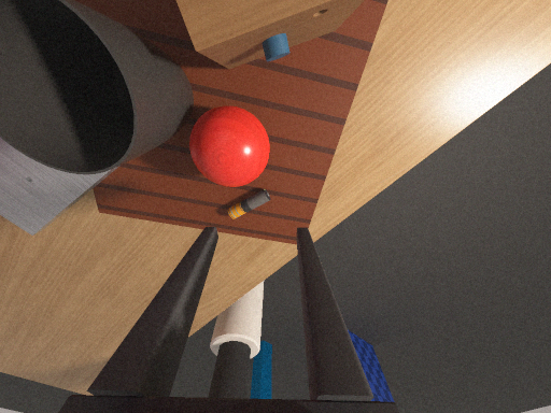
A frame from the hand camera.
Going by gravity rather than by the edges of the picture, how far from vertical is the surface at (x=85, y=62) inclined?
6°.
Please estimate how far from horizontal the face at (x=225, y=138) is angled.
26°.
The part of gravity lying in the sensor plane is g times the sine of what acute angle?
29°.
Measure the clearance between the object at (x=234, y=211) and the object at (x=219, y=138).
1 inch.
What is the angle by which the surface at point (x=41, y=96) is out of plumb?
2°.
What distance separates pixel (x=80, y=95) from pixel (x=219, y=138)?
4 inches.
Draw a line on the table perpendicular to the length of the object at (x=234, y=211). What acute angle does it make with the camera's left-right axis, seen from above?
60°.
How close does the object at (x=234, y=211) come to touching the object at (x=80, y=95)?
4 inches.
